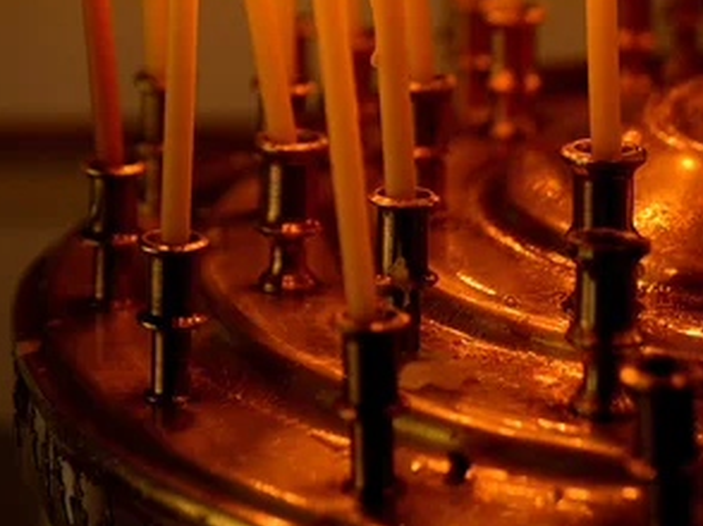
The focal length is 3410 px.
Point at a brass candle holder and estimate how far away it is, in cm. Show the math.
Pixel: (371, 400)
Opposite edges: (369, 510), (381, 309)
Size in the image = sqrt((381 - 369)**2 + (510 - 309)**2) = 201 px
Real size ~ 3.6 cm
Distance from the camera = focal length * real size / size in the image = 3410 * 3.6 / 201 = 61.1 cm
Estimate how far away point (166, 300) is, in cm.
65.5
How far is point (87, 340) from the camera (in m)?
0.69
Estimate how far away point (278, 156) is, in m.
0.70
